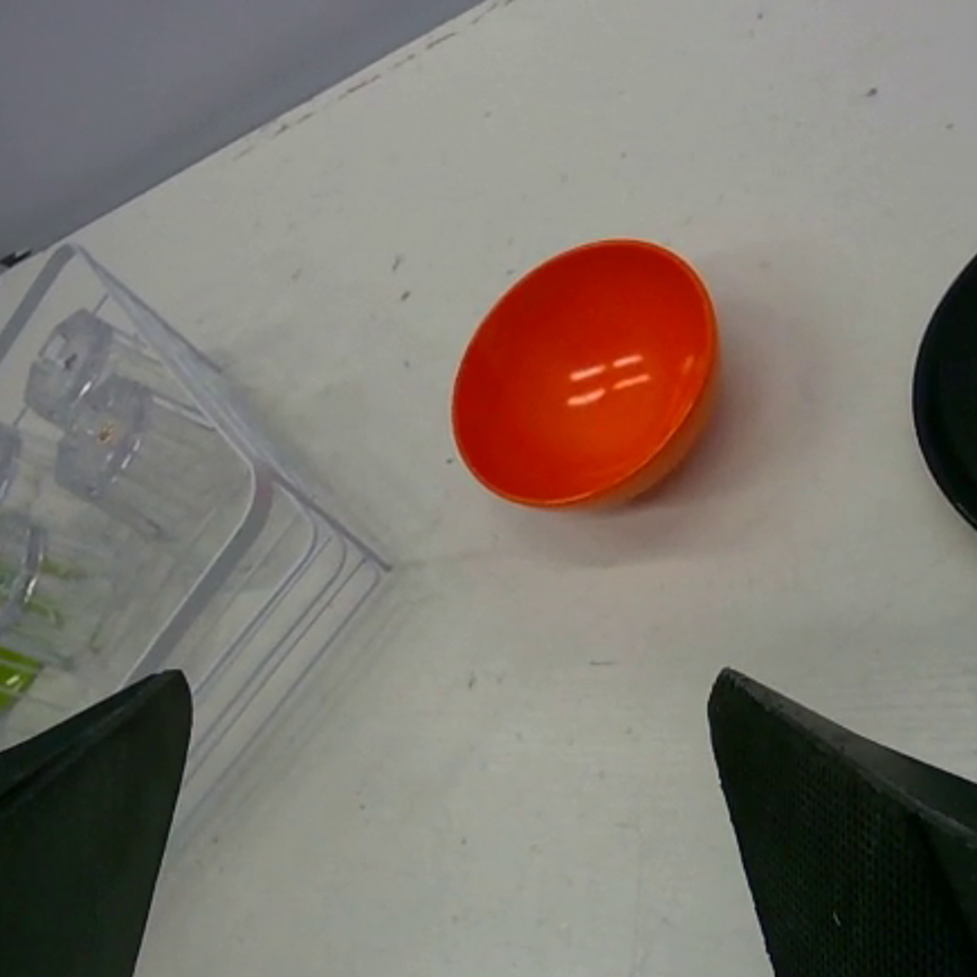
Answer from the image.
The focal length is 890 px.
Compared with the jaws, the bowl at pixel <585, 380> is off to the right.
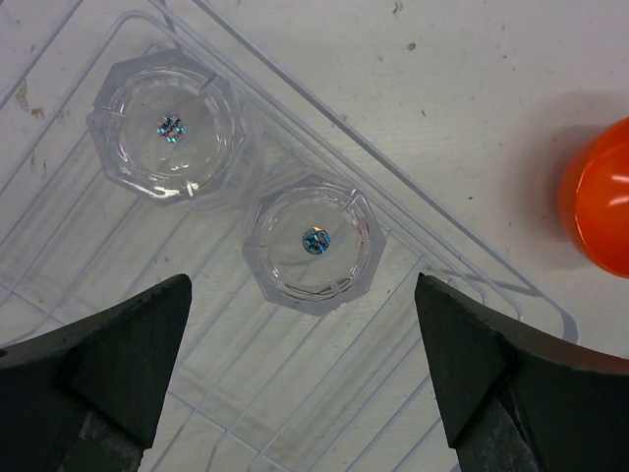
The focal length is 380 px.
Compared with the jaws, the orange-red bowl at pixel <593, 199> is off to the right.
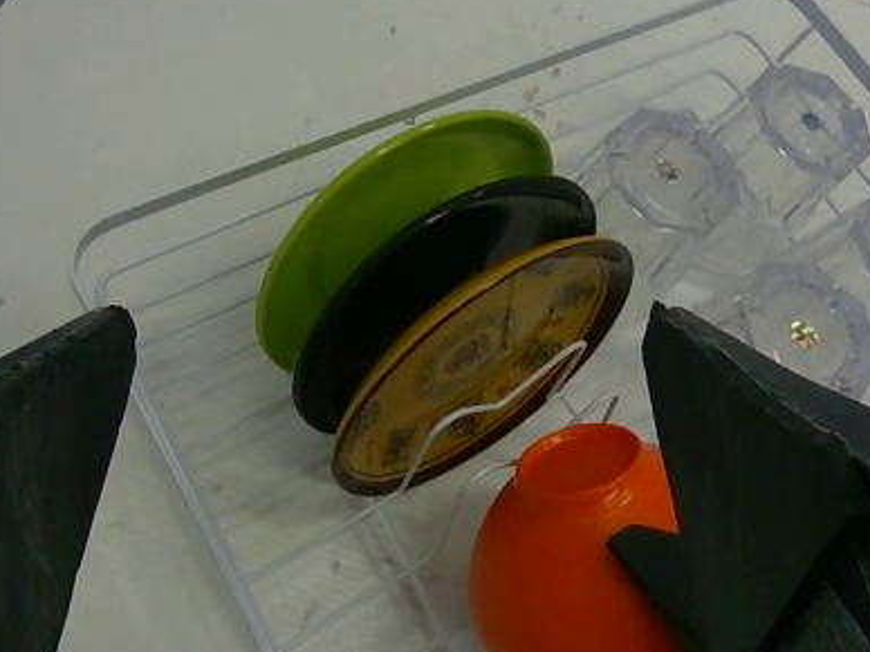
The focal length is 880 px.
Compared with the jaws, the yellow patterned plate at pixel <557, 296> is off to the right.
